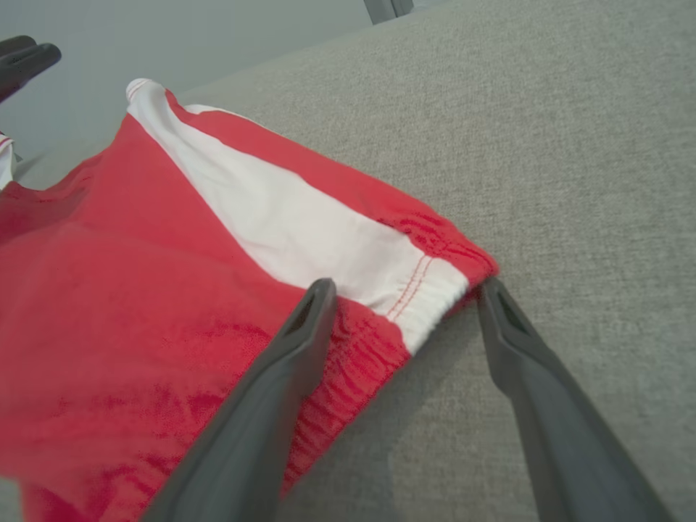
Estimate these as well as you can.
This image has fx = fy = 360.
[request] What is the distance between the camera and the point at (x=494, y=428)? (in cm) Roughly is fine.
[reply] around 8 centimetres
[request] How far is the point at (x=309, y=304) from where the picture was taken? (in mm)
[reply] around 97 millimetres
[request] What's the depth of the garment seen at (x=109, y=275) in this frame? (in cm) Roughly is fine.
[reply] around 17 centimetres
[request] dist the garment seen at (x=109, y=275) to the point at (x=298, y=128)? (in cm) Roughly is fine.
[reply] around 11 centimetres
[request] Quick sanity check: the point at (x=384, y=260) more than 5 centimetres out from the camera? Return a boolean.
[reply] true
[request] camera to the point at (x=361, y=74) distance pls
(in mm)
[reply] around 203 millimetres
